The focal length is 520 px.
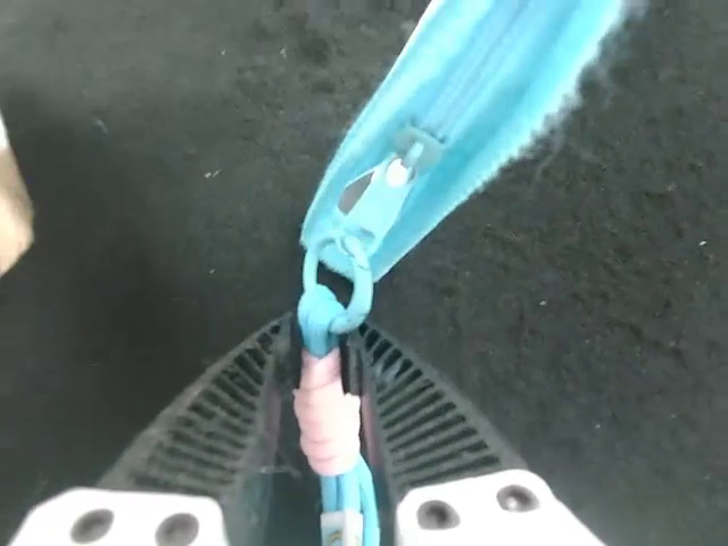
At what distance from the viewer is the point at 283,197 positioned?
6.71 inches

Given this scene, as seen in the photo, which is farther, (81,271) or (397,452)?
(81,271)

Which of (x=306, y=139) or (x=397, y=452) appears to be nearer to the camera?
(x=397, y=452)

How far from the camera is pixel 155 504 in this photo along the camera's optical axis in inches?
2.96

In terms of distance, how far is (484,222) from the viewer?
0.187 m

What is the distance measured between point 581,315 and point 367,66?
11.9cm

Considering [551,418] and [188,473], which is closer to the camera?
[188,473]

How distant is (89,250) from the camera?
15.2cm

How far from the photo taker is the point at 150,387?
148mm

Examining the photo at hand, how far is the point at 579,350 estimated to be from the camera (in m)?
0.184

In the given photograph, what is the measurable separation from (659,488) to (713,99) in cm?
16.5

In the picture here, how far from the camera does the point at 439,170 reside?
0.424 ft

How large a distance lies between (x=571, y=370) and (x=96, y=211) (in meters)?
0.164

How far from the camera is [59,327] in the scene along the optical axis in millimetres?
146

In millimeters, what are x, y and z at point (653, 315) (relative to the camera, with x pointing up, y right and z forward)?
(-18, 111, 194)

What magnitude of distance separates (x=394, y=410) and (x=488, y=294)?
0.092m

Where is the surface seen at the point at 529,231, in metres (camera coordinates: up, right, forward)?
(0.013, 0.063, 0.190)
